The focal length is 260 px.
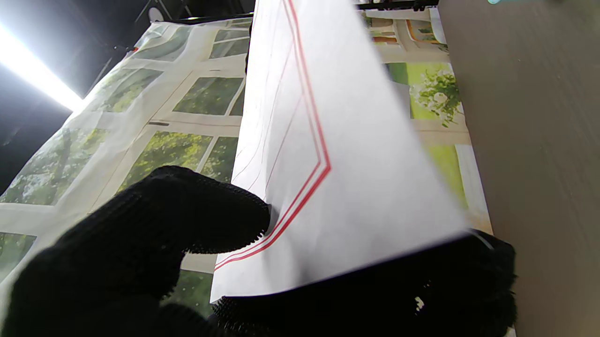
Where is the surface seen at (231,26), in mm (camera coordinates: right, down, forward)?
(-242, -602, 1010)

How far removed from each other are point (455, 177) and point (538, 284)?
241mm

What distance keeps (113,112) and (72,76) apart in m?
1.914

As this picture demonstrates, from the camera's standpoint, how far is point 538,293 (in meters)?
0.319

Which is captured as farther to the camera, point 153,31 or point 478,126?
point 153,31

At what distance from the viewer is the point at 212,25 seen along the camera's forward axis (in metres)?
1.041

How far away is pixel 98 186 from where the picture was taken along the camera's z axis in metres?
0.613

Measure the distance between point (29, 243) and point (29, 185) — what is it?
0.201 m

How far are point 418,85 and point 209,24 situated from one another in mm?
867

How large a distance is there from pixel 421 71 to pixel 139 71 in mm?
924

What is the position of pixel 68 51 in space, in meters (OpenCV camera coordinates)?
(-1.795, -1.022, 2.017)

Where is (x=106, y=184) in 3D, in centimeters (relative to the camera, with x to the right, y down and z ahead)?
(-44.8, 1.2, 61.3)

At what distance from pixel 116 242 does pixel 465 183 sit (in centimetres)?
59.6

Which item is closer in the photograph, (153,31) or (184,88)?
(184,88)

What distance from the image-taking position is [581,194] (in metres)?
0.260

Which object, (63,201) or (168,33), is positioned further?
(168,33)

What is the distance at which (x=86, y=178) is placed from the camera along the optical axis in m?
0.635

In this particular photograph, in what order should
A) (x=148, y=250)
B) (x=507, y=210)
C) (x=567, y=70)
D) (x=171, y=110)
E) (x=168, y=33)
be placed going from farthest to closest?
(x=168, y=33)
(x=171, y=110)
(x=507, y=210)
(x=567, y=70)
(x=148, y=250)

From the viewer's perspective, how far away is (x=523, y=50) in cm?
36.3

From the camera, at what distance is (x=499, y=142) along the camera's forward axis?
42.5 cm

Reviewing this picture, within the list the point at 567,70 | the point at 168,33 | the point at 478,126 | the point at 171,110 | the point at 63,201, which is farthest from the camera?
the point at 168,33

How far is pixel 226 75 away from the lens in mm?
810

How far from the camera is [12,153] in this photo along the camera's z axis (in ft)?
6.636
